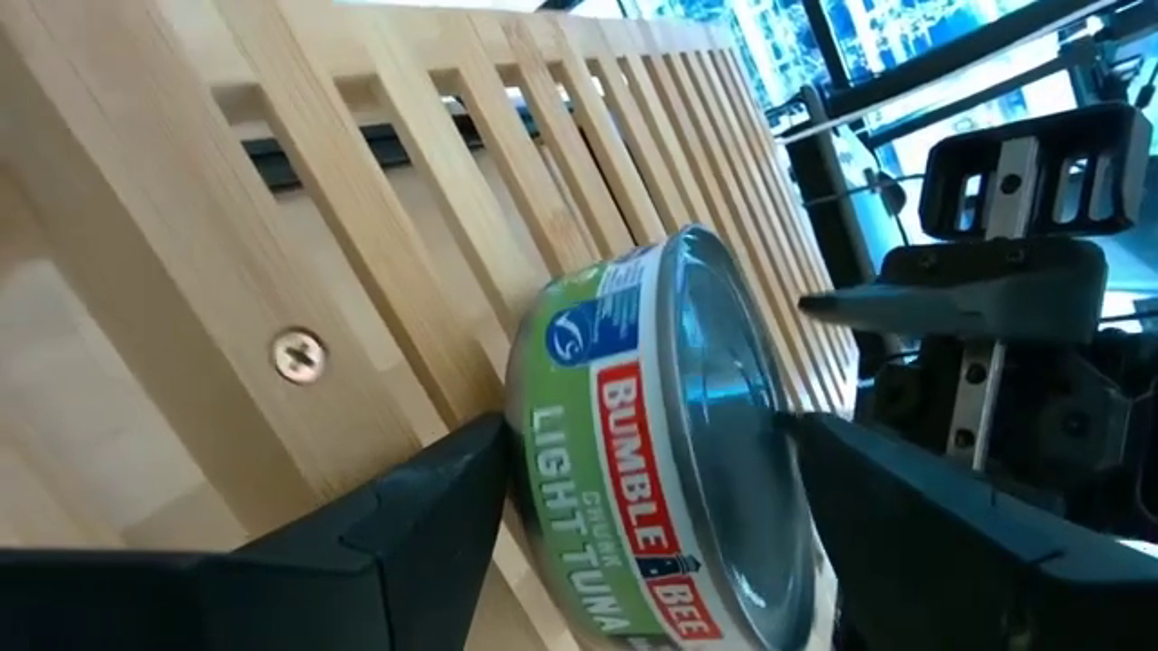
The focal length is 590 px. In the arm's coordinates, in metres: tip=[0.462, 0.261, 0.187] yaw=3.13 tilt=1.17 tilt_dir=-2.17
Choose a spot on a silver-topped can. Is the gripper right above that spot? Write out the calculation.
Silver-topped can: at (661, 494)
Spot straight below the gripper: (638, 433)
Gap right in the picture ≈ -0.014 m, after correcting for the viewing angle (in raw pixels, the point is right of the landing spot)
Gap up in the picture ≈ -0.016 m
Picture right, in the arm's axes = (cos(yaw), sin(yaw)) = (cos(3.13), sin(3.13)) = (-1.000, 0.012)
Picture up, in the arm's axes = (-sin(yaw), cos(yaw)) = (-0.012, -1.000)
Move = gap right * picture right + gap up * picture up = -0.014 * (-1.000, 0.012) + (-0.016) * (-0.012, -1.000) = (0.014, 0.016) m
Goal = tip + move = (0.462, 0.261) + (0.014, 0.016) = (0.476, 0.277) m
Distance to move = sqrt(0.014^2 + 0.016^2) = 0.021 m
Lined up (within 0.02 m)? 0.021 >= 0.02, so no
